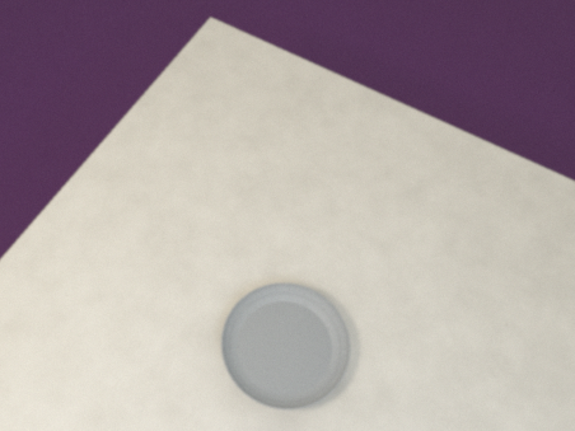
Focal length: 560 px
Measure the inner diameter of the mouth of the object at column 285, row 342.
7.7 in
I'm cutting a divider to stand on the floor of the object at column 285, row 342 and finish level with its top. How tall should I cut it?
0.8 in
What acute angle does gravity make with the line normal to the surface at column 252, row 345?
0°
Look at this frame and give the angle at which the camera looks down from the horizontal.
61°
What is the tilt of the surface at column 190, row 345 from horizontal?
0°
